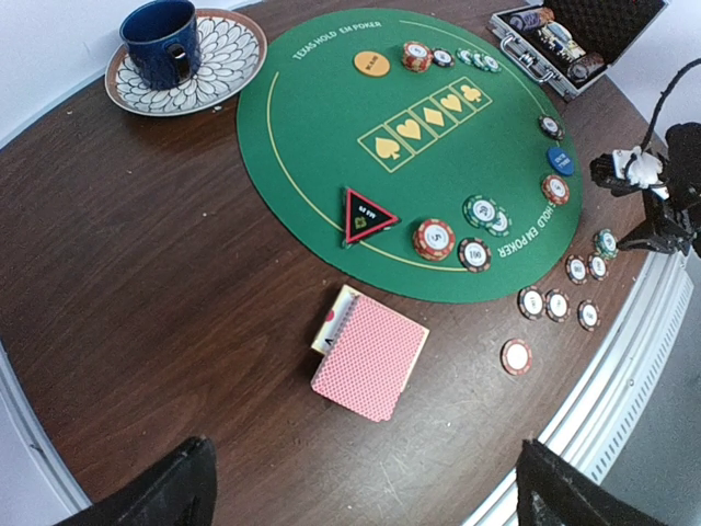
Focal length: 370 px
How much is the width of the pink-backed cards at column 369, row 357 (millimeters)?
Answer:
69mm.
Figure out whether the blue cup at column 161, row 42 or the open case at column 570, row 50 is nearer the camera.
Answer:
The blue cup.
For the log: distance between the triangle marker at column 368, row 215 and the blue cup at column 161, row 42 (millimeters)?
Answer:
292mm.
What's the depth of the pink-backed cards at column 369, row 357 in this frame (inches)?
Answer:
12.0in.
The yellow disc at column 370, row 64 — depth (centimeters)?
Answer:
44.6cm.
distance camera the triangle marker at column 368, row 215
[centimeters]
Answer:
36.9cm.
